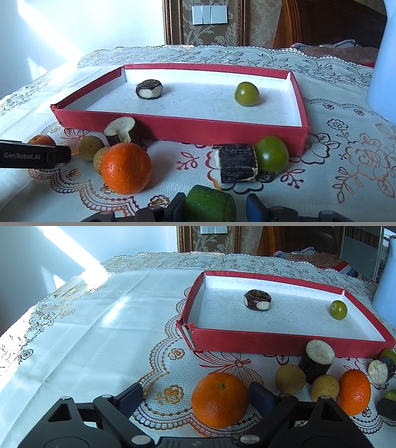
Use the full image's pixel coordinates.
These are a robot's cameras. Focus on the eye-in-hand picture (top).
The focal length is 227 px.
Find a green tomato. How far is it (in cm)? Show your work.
Pixel: (272, 154)
Opposite edges: (268, 136), (276, 174)
Apparent span = sqrt((276 - 268)**2 + (174 - 136)**2) = 39 px
Physical span ~ 3.4 cm
Depth = focal length * physical span / apparent span = 227 * 3.4 / 39 = 19.8 cm
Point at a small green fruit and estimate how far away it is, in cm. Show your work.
Pixel: (246, 94)
Opposite edges: (244, 81), (249, 106)
Apparent span = sqrt((249 - 244)**2 + (106 - 81)**2) = 25 px
Physical span ~ 3.4 cm
Depth = focal length * physical span / apparent span = 227 * 3.4 / 25 = 30.9 cm
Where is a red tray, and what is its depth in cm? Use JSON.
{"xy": [181, 128], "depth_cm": 22.4}
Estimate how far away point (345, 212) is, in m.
0.159
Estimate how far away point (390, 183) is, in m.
0.180
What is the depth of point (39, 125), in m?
0.281
